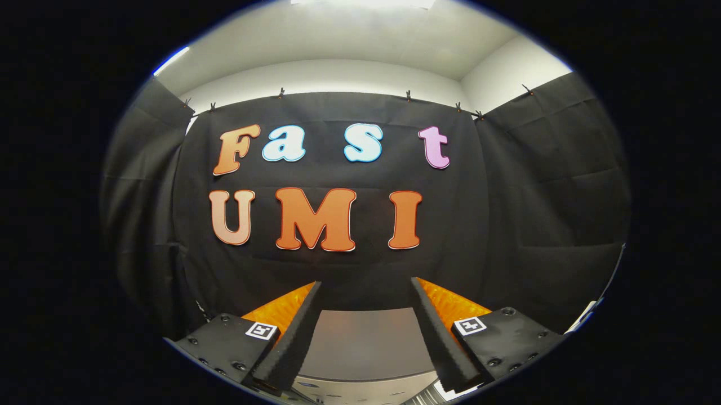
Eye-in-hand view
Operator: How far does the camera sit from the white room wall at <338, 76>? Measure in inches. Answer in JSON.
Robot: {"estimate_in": 43.9}
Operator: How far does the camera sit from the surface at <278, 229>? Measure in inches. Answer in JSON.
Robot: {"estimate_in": 29.9}
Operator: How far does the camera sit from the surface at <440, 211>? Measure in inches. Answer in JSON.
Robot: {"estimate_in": 33.9}
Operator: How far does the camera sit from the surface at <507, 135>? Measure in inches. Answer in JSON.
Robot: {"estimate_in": 28.6}
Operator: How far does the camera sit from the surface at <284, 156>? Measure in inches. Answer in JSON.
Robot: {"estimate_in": 30.7}
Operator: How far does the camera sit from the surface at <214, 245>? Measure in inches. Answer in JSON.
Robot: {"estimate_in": 27.6}
